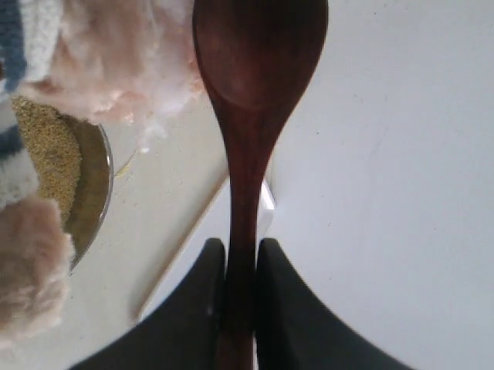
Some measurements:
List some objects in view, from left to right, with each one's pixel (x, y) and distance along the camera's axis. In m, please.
- metal bowl: [93, 191], 0.245 m
- white rectangular object: [214, 222], 0.479 m

